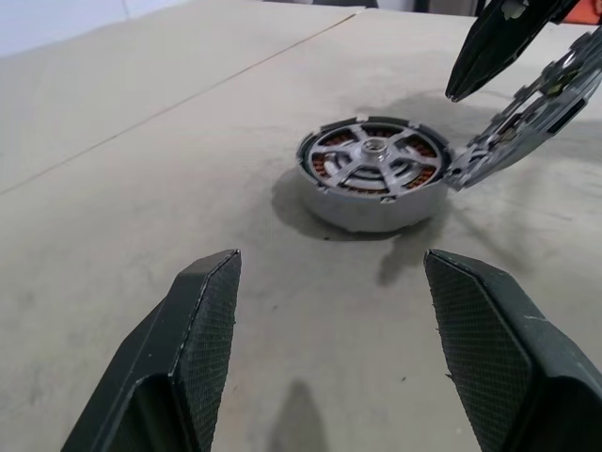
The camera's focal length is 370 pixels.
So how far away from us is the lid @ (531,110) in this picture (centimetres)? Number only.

15.8

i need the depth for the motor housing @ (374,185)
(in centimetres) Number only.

20.5

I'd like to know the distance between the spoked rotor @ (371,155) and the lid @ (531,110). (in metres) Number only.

0.084

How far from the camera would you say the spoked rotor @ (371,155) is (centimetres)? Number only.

21.7

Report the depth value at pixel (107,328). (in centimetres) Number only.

17.5

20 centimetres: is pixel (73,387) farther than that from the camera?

nope

